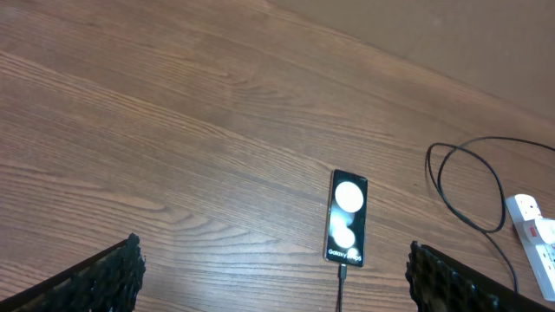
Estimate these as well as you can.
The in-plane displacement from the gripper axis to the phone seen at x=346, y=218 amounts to 12 centimeters to the right and 24 centimeters down.
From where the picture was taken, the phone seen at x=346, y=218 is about 49 centimeters away.
